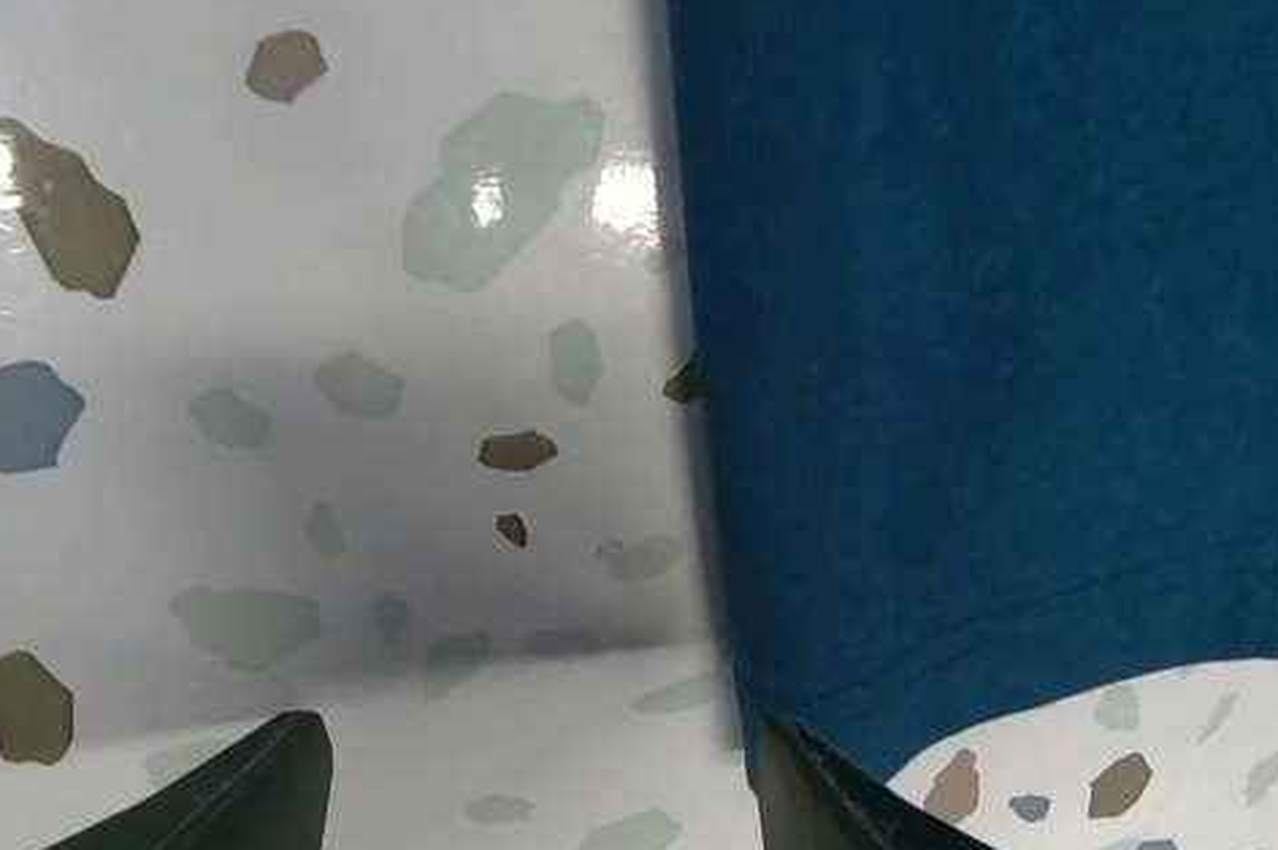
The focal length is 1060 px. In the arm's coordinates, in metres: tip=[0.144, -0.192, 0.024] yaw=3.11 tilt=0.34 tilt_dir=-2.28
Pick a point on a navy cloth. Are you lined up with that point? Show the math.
Navy cloth: at (1062, 188)
Spot straight below the gripper: (518, 659)
Offset right in the picture ≈ 0.073 m
Offset up in the picture ≈ 0.068 m
Picture right, in the arm's axes = (cos(yaw), sin(yaw)) = (cos(3.11), sin(3.11)) = (-1.000, 0.032)
Picture up, in the arm's axes = (-sin(yaw), cos(yaw)) = (-0.032, -1.000)
Move = offset right × picture right + offset up × picture up = 0.073 × (-1.000, 0.032) + 0.068 × (-0.032, -1.000) = (-0.075, -0.066) m
Target = tip + move = (0.144, -0.192) + (-0.075, -0.066) = (0.069, -0.258) m
Distance to move = √((-0.075)² + (-0.066)²) = 0.100 m
Lined up (within 0.02 m)? 0.100 ≥ 0.02, so no
